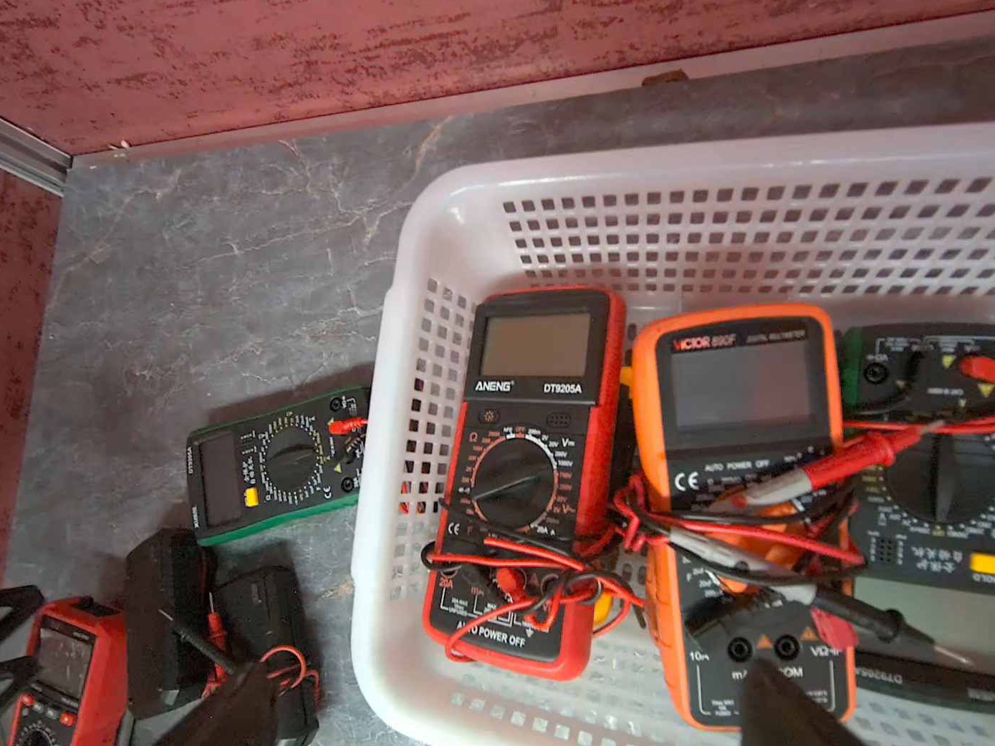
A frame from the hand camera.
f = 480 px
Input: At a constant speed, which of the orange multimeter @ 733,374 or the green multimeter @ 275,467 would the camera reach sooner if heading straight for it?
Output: The orange multimeter
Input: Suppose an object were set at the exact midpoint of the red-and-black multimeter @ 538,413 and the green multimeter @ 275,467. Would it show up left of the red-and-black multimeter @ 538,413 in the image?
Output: Yes
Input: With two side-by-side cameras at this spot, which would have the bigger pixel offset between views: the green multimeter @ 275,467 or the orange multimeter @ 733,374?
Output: The orange multimeter
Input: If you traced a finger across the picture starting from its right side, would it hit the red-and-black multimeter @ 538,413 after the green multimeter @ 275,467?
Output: No
